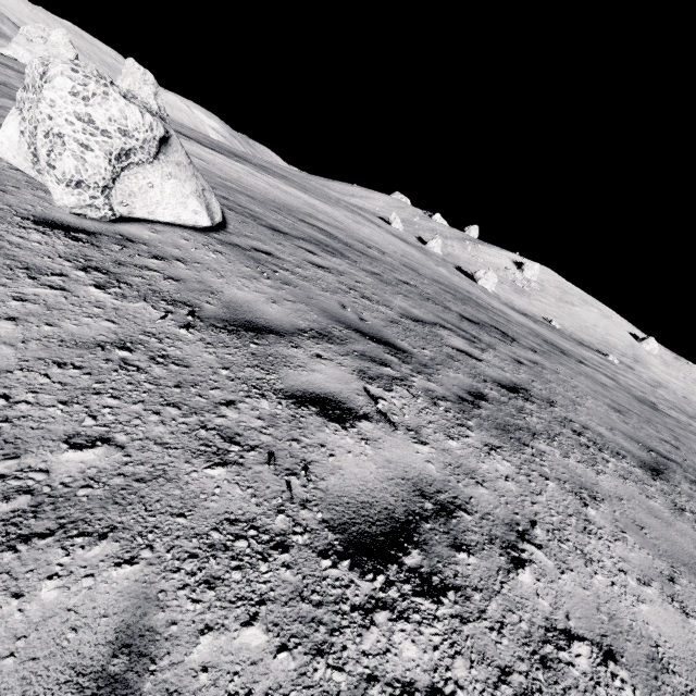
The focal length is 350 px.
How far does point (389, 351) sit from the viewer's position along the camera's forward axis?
4.16 metres

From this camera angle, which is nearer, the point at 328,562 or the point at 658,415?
the point at 328,562

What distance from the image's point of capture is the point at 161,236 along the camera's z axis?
441 centimetres

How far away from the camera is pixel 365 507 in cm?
191

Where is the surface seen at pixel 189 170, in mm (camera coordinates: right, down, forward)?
(-1922, -2160, 4227)

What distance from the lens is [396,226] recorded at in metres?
55.7

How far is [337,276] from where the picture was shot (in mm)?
6805

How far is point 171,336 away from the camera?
2.60 meters

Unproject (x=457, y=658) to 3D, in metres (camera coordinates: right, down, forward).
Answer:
(0.44, 1.26, 1.41)

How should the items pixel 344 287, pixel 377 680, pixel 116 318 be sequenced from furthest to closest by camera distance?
pixel 344 287 → pixel 116 318 → pixel 377 680

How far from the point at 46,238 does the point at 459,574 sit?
4176 millimetres

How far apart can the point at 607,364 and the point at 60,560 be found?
3730 cm

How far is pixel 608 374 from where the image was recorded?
19.9 metres

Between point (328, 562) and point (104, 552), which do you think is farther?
point (328, 562)

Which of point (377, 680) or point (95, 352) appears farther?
point (95, 352)

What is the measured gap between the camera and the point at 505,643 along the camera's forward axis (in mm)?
1549

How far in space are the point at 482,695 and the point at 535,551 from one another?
102 cm

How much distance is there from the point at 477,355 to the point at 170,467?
5704 millimetres

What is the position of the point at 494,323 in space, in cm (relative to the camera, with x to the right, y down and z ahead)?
(510, -85, 1214)

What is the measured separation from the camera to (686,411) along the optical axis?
86.0 feet

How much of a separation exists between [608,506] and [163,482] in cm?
355

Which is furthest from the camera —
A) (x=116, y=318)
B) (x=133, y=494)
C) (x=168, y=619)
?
(x=116, y=318)

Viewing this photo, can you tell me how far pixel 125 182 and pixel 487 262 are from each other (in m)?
64.6
